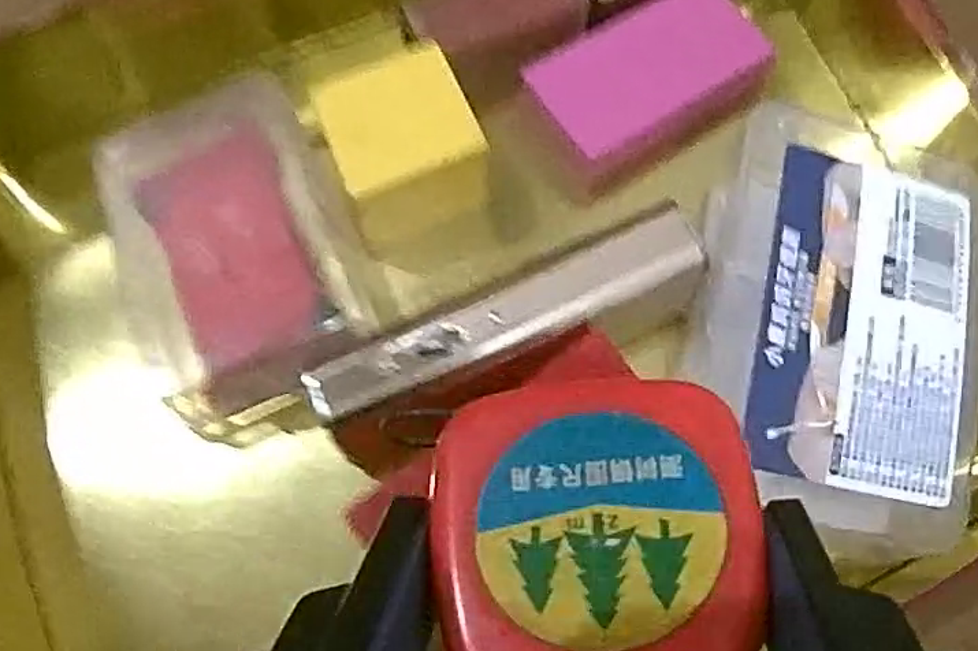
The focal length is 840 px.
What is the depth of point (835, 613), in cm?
8.7
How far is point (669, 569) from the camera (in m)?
0.101
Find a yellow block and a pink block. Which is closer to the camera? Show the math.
Yellow block: at (400, 127), depth ~ 18.6 cm
Pink block: at (620, 96), depth ~ 20.9 cm
Depths: 18.6 < 20.9
Answer: yellow block
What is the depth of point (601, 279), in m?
0.172
